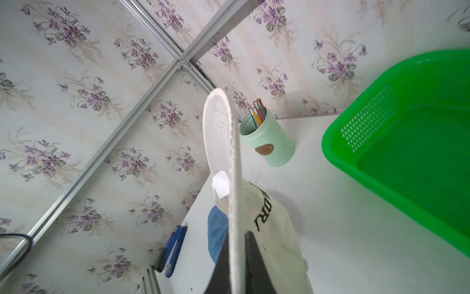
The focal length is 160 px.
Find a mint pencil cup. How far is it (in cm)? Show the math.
Position in the image: (268, 139)
Edge pixels: (247, 113), (285, 163)
Size in the image = sqrt((285 - 247)^2 + (163 - 113)^2) = 63 px
True size ≈ 18.3 cm
Depth = focal length * true size / size in the image = 160 * 18.3 / 63 = 46.5 cm
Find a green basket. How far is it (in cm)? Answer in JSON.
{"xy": [397, 141], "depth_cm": 34.3}
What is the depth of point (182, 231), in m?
0.65
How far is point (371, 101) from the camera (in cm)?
34.5
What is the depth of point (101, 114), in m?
0.57
